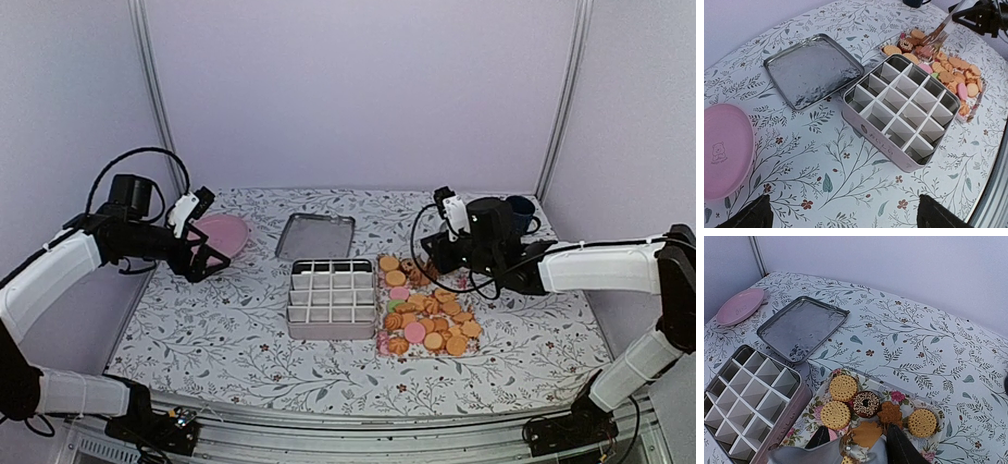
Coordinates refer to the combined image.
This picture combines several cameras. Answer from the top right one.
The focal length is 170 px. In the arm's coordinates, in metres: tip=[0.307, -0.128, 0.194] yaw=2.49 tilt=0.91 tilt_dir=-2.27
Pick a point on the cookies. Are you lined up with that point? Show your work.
Cookies: pixel (947, 76)
Going straight down, the gripper lands at: (838, 202)
Gap right in the picture ≈ 0.255 m
Gap up in the picture ≈ 0.254 m
Picture right, in the arm's axes = (cos(yaw), sin(yaw)) = (cos(2.49), sin(2.49)) = (-0.795, 0.606)
Picture up, in the arm's axes = (-sin(yaw), cos(yaw)) = (-0.606, -0.795)
Move = gap right × picture right + gap up × picture up = 0.255 × (-0.795, 0.606) + 0.254 × (-0.606, -0.795) = (-0.357, -0.047) m
Target = tip + move = (0.307, -0.128) + (-0.357, -0.047) = (-0.050, -0.175) m
Length of the move = √((-0.357)² + (-0.047)²) = 0.360 m
Lined up (within 0.02 m)? 0.360 ≥ 0.02, so no
